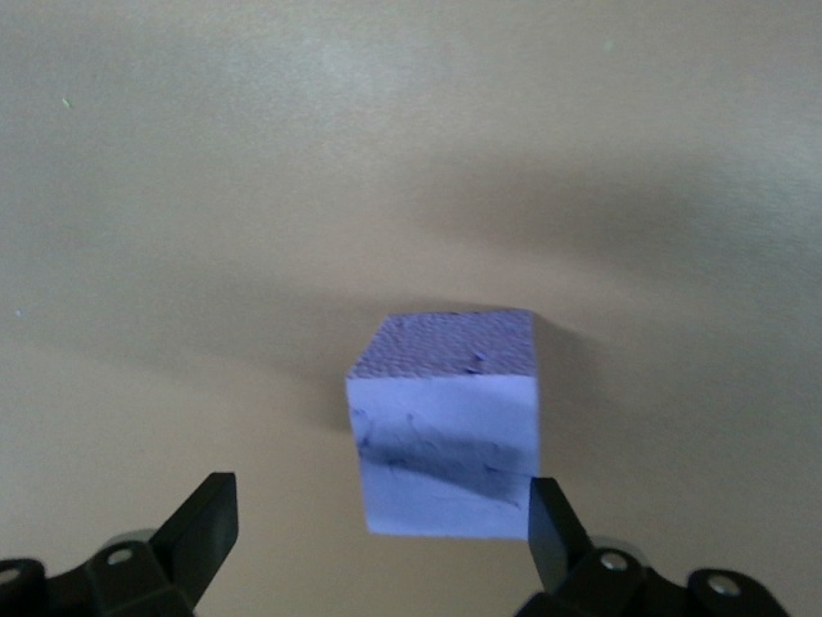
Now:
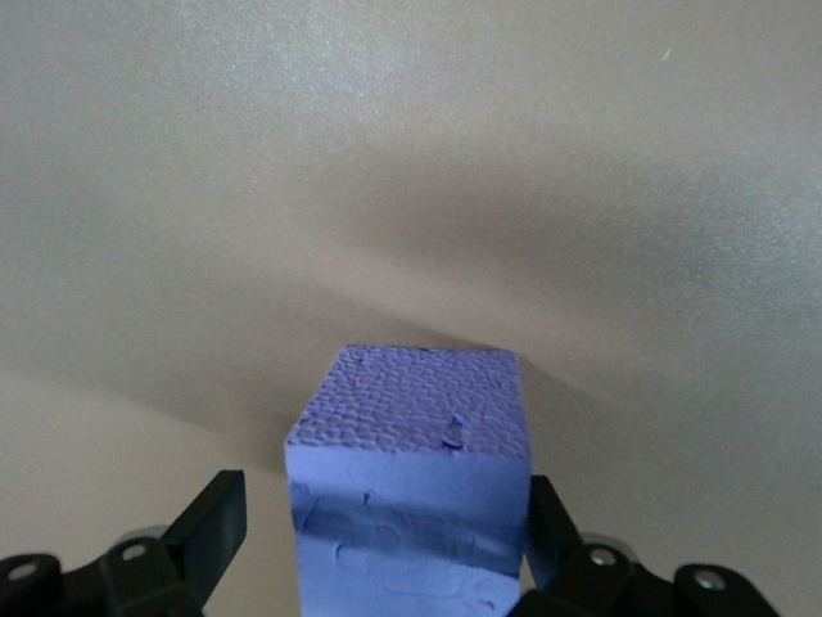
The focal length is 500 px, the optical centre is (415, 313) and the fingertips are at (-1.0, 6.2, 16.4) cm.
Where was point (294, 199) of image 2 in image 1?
[327, 201]
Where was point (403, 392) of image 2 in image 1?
[436, 342]
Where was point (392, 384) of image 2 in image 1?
[427, 338]
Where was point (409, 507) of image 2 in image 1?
[444, 423]
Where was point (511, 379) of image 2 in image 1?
[525, 328]
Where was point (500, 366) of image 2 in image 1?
[516, 320]
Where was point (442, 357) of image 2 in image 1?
[468, 317]
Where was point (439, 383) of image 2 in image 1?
[465, 334]
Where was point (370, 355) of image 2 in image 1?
[409, 320]
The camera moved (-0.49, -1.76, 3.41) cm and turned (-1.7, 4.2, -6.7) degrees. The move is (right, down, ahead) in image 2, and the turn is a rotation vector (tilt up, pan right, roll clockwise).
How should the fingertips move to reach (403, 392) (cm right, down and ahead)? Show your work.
In image 1: (436, 342)
Lens distortion: small
With the camera's turn undone = (436, 342) rotated by (1.7, -4.2, 6.7) degrees = (397, 327)
Parallax in y = 327 - 392 = -65 px
Pixels from centre = 327 - 313 = 14 px
Depth = (focal length × move down - pixels from centre × move ahead) / parallax = (500 × (-1.76) - 14 × 3.41) / (-65) = (-880 - 47.74) / (-65) = -927.74 / (-65) = 14.3 cm
Right of the camera = (x - centre x) × depth / focal length = (403 - 415) × 14.3 / 500 = -0.3 cm
Down from the camera = (y - centre y) × depth / focal length = (392 - 313) × 14.3 / 500 = 2.3 cm
From the fingertips = (right, down, depth) - fingertips = (-0.3, 2.3, 14.3) - (-1.0, 6.2, 16.4) = (0.7, -3.9, -2.1) cm
Between the fingers? no
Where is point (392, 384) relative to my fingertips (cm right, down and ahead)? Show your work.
In image 1: (427, 338)
Lens distortion: small
With the camera's turn undone = (427, 338) rotated by (1.7, -4.2, 6.7) degrees = (388, 322)
Parallax in y = 322 - 384 = -62 px
Pixels from centre = 322 - 313 = 9 px
Depth = (focal length × move down - pixels from centre × move ahead) / parallax = (500 × (-1.76) - 9 × 3.41) / (-62) = (-880 - 30.69) / (-62) = -910.69 / (-62) = 14.7 cm
Right of the camera = (x - centre x) × depth / focal length = (392 - 415) × 14.7 / 500 = -0.7 cm
Down from the camera = (y - centre y) × depth / focal length = (384 - 313) × 14.7 / 500 = 2.1 cm
From the fingertips = (right, down, depth) - fingertips = (-0.7, 2.1, 14.7) - (-1.0, 6.2, 16.4) = (0.3, -4.1, -1.7) cm
Between the fingers? no
